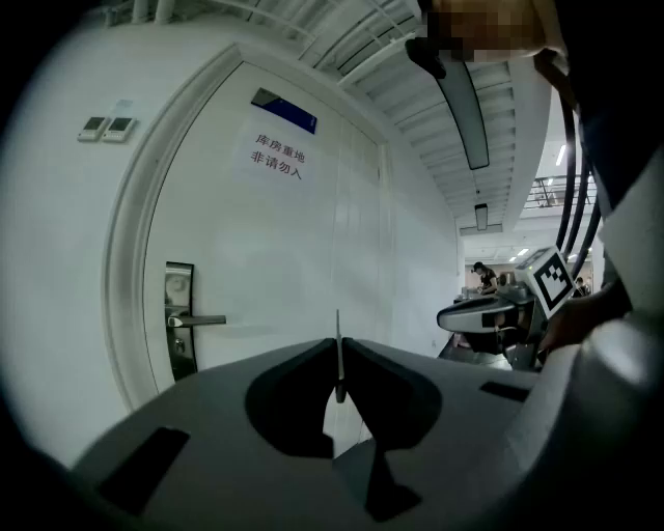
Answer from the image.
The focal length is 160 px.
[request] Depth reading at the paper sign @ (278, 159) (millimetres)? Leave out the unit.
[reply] 459
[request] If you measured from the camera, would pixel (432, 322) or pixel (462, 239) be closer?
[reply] pixel (432, 322)
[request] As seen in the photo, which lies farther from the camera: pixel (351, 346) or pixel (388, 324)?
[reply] pixel (388, 324)
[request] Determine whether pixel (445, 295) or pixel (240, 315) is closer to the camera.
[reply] pixel (240, 315)
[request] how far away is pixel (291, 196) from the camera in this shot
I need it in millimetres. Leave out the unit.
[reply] 493
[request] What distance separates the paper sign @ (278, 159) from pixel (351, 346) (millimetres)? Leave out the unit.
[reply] 585
